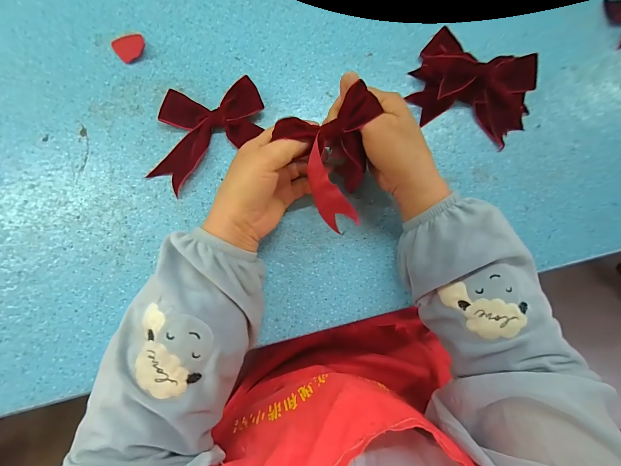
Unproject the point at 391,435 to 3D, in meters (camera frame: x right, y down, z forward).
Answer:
(0.065, 0.163, 0.235)

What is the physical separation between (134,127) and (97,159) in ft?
0.169

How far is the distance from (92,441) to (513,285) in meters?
0.360

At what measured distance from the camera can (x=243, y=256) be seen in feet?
0.841

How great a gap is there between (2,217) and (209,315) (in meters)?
0.255

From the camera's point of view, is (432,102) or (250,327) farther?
(432,102)

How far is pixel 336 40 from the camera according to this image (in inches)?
14.14

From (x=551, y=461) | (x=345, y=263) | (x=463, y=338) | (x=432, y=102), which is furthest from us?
(x=432, y=102)

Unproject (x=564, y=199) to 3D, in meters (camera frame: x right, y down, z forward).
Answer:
(0.299, -0.039, 0.347)

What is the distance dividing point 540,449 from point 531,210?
245mm

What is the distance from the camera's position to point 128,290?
298 millimetres

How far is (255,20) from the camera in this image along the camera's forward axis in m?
0.356

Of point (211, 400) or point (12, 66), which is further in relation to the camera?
point (12, 66)

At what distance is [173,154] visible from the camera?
0.320m

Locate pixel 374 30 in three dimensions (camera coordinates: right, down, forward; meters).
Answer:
(0.080, -0.252, 0.365)

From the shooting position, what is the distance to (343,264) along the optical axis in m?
0.318

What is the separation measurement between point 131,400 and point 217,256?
12.2 centimetres

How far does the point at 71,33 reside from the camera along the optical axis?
33.5 centimetres

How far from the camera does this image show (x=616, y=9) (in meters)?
0.386

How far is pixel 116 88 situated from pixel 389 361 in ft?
1.573

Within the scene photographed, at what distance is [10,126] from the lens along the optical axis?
0.313 m

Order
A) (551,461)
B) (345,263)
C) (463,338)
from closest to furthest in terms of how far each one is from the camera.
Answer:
(551,461)
(463,338)
(345,263)

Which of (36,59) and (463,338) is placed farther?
(36,59)
